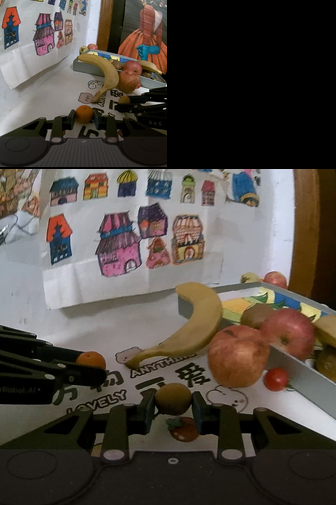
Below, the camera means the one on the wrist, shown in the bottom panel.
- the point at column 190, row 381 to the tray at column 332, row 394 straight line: 6 in
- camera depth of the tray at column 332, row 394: 5 in
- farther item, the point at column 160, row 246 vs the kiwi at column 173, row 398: the point at column 160, row 246
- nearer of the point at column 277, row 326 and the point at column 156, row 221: the point at column 277, row 326
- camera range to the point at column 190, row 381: 8 in
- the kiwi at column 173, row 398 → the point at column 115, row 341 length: 7 in
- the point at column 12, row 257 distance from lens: 9 in
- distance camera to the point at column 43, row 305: 11 in
